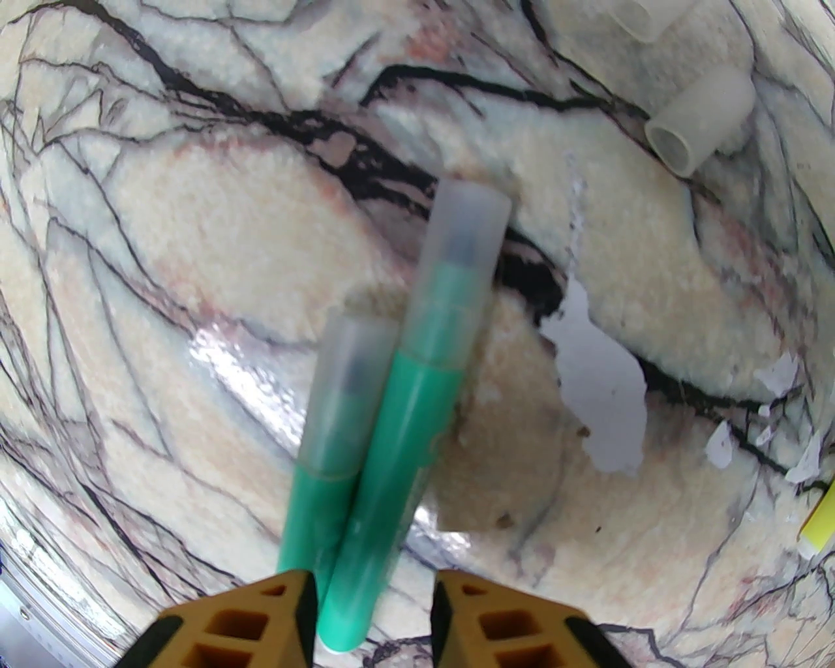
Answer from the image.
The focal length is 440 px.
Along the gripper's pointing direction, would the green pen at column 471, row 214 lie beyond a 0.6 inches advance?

yes

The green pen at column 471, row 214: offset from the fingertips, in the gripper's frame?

Shift 16 millimeters right, 68 millimeters up and 26 millimeters forward.

